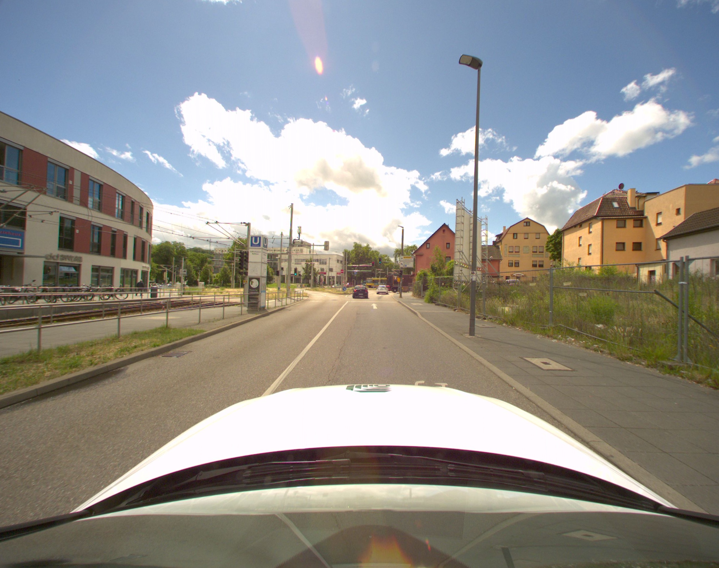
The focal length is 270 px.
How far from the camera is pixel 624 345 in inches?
220

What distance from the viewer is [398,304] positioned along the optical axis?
802 inches

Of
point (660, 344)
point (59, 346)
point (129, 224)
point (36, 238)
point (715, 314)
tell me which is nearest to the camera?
point (59, 346)

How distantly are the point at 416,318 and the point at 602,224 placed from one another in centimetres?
4064

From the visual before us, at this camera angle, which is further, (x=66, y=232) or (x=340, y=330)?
(x=66, y=232)

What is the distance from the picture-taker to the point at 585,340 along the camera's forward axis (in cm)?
667

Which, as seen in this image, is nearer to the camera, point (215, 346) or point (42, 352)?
point (42, 352)

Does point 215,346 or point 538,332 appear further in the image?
point 538,332

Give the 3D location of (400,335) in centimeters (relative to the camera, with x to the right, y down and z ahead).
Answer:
(108, 155, 802)

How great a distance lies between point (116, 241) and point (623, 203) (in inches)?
2503

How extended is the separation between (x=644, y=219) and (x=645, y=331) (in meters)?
44.1

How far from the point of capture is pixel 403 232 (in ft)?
103

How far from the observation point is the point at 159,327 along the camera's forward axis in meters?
7.81

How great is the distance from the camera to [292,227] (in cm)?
2960

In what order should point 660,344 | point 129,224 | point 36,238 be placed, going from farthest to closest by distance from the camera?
1. point 129,224
2. point 36,238
3. point 660,344

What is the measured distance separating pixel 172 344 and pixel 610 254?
4893cm

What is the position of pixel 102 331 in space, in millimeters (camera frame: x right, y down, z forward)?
(-6955, 1278, 7130)

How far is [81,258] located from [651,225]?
63.4 m

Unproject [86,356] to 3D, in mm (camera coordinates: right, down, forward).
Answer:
(-5082, 1344, 4925)

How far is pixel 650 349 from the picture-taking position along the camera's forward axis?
5099 millimetres

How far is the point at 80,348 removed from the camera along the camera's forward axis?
543 centimetres

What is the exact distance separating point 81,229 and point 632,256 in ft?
203

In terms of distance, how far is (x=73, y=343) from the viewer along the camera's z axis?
540cm
